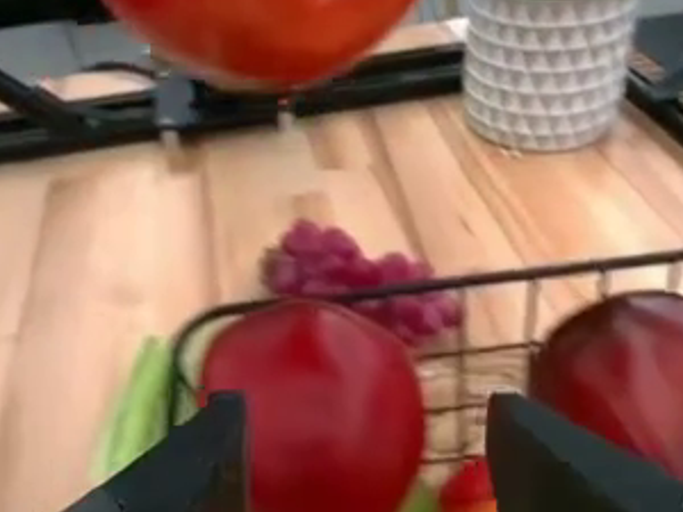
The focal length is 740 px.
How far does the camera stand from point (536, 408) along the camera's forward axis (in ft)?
0.323

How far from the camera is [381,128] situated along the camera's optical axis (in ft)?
2.217

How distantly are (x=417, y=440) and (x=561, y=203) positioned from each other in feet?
1.227

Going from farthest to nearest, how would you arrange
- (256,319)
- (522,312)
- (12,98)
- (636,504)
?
(12,98) → (522,312) → (256,319) → (636,504)

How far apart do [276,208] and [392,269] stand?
0.551 feet

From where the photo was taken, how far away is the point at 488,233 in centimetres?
54.1

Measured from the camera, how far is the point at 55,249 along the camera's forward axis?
0.556m

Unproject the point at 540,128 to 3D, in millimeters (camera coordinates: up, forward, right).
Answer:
(102, 610, 160)

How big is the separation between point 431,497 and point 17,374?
0.294 meters

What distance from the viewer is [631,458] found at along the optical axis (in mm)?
81

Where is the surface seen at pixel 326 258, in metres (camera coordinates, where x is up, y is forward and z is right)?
(-0.002, 0.453, -0.010)

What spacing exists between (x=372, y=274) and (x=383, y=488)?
0.742 feet

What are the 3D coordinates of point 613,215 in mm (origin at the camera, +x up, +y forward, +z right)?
(29, 551, 199)

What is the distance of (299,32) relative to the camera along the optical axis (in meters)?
0.153

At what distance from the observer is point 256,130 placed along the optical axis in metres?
0.691

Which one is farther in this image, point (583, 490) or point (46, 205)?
point (46, 205)

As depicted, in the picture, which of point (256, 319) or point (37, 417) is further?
point (37, 417)

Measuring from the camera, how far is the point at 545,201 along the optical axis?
569mm

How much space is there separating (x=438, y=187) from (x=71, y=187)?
31.1cm

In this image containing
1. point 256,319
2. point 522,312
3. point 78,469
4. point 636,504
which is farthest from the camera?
point 522,312

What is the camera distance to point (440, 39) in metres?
0.803

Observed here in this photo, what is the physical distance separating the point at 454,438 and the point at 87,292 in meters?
0.277

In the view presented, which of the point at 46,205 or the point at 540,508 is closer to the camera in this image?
the point at 540,508
